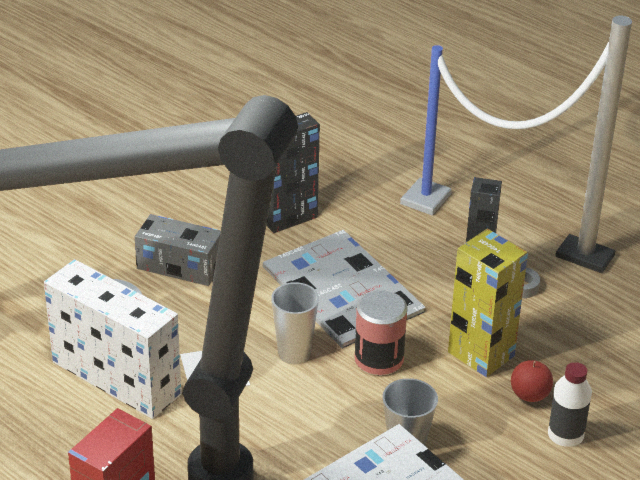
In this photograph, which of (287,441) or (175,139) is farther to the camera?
(287,441)

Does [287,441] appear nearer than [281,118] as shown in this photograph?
No

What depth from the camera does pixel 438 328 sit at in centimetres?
250.6

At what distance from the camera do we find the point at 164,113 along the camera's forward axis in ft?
9.653

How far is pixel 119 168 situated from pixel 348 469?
1.713 feet

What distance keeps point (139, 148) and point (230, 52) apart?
47.42 inches

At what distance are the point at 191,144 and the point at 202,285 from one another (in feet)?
2.335

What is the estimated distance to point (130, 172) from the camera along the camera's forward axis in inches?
76.85

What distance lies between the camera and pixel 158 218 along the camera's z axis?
8.515 ft

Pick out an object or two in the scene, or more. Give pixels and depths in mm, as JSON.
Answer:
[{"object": "can", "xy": [380, 332], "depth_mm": 2363}]

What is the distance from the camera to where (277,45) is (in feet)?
10.262

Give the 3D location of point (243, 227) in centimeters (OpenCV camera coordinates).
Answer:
(-9.0, -1.5, 192.6)

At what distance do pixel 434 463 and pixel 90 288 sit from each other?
55.1 cm

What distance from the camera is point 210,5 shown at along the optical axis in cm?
323.8

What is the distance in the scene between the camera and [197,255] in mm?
2539

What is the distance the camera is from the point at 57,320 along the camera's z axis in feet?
7.749

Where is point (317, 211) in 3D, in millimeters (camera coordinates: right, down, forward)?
(-4, -47, 2705)

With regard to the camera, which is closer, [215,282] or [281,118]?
[281,118]
